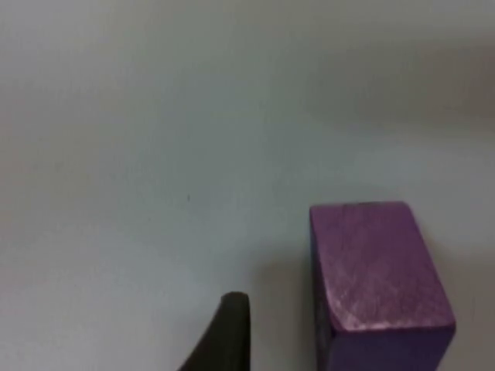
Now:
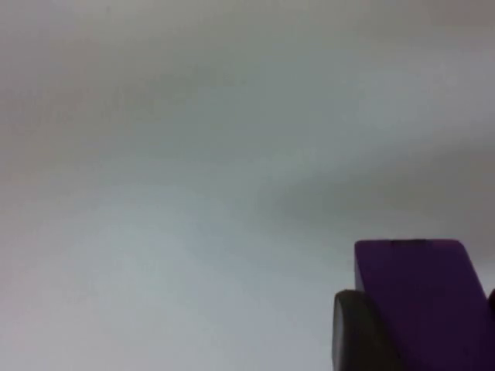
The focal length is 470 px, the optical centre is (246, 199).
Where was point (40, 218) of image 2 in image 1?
out of view
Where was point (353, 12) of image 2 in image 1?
[378, 118]
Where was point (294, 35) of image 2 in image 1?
[280, 138]
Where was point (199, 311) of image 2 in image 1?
out of view
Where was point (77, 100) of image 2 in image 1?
out of view
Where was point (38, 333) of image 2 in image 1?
out of view
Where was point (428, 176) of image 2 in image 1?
out of view
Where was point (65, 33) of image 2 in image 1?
out of view
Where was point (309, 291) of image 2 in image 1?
out of view
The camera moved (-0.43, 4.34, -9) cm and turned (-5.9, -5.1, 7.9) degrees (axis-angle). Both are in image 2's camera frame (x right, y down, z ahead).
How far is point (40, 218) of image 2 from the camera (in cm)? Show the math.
In image 1: out of view, so can't triangulate
Depth by eye ≈ 23.9 cm
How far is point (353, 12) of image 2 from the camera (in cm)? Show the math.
In image 1: (378, 118)
Lens distortion: small
Corrected for the turn = (378, 118) rotated by (5.9, 5.1, -7.9) degrees = (412, 43)
Shift in x = 412 - 353 = 59 px
Pixels from centre = 412 - 246 = 166 px
Depth = (focal length × move right - pixels from centre × move ahead) / shift = (470 × (-0.43) - 166 × (-9)) / 59 = (-202.1 - (-1494)) / 59 = 1291.9 / 59 = 21.9 cm
